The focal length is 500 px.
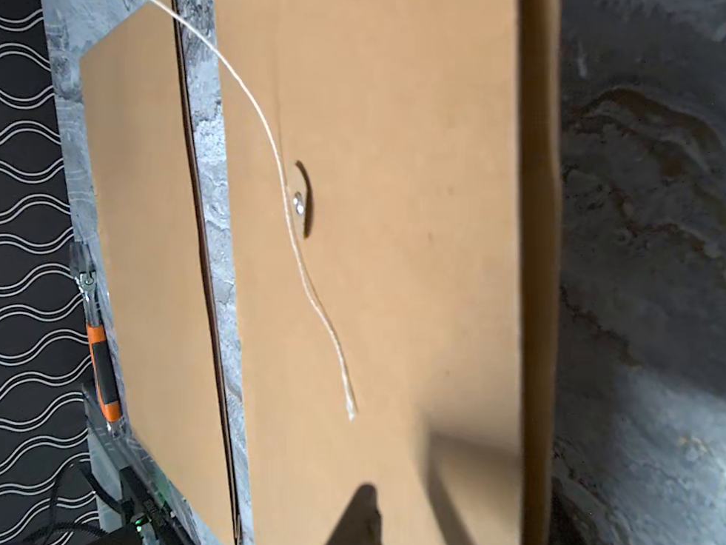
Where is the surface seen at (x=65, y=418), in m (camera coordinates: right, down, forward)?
(-0.378, 0.175, 0.760)

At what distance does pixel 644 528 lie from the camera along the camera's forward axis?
12.1 cm

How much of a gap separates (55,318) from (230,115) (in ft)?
1.911

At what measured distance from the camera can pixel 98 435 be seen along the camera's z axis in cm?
72.0

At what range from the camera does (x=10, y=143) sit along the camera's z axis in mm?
669

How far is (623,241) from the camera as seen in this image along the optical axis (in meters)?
0.111

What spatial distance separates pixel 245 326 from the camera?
0.291 meters

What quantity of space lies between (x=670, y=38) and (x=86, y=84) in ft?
1.648

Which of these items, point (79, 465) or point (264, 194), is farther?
point (79, 465)

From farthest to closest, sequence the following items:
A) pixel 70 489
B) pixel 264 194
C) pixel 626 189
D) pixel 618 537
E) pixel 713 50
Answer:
1. pixel 70 489
2. pixel 264 194
3. pixel 618 537
4. pixel 626 189
5. pixel 713 50

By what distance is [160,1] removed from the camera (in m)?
0.317

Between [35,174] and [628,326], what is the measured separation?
74.4 centimetres

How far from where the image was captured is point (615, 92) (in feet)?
0.347

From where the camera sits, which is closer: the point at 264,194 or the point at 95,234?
the point at 264,194

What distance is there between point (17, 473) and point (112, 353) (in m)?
0.271

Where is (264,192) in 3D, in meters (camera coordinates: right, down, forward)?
(-0.042, -0.034, 0.234)

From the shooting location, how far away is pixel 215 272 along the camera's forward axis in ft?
1.060

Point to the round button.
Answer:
(302, 200)
